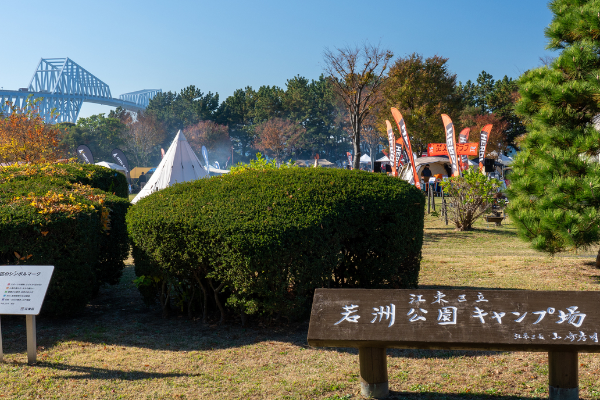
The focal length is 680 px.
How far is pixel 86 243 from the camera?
22.3 ft

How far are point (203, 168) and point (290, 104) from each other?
198 ft

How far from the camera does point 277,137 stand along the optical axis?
75961 millimetres

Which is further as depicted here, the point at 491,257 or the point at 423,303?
the point at 491,257

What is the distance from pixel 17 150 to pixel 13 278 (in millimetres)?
29926

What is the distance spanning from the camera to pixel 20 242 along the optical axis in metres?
6.49

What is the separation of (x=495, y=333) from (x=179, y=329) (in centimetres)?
334

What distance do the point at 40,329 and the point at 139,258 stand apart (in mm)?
1202

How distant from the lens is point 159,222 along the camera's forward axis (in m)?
6.40

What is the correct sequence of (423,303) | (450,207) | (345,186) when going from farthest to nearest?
1. (450,207)
2. (345,186)
3. (423,303)

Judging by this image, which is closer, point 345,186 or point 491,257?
point 345,186

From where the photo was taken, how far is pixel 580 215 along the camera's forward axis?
8.21 metres

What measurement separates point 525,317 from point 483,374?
39.4 inches

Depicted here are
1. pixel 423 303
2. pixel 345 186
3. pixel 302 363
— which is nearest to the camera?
pixel 423 303

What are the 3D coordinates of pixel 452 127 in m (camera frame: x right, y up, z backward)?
(4.75, 2.28, -21.38)

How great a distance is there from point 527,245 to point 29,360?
10699mm

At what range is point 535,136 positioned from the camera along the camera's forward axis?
9015mm

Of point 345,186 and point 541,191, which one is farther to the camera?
point 541,191

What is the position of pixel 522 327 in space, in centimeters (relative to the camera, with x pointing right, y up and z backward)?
(142, -81, -442)

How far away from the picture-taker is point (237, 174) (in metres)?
7.56

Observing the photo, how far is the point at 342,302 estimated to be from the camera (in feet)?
15.7

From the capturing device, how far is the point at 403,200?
6.61m

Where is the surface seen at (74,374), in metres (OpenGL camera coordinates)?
(-1.82, -1.40, -5.40)
